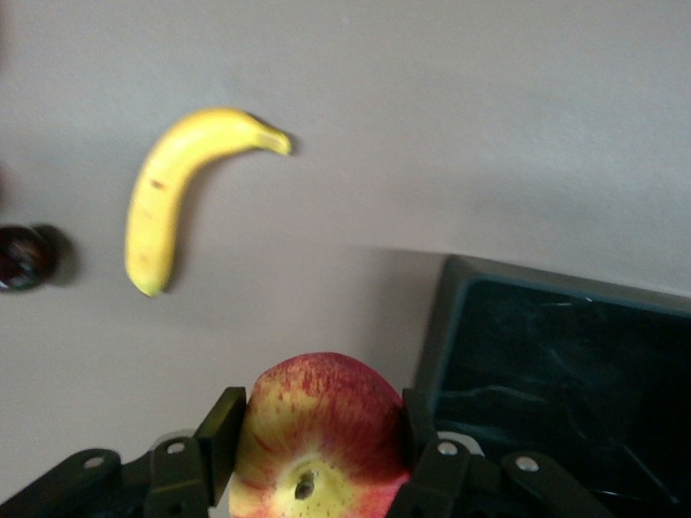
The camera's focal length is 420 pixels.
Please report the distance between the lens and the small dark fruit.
35 cm.
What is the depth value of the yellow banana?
34 cm.
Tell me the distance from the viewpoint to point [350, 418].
14 cm.
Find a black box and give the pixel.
[506, 324]
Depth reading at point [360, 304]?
39 cm.
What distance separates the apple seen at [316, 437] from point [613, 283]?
36 cm.
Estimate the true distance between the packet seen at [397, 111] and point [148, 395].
Packet not visible.
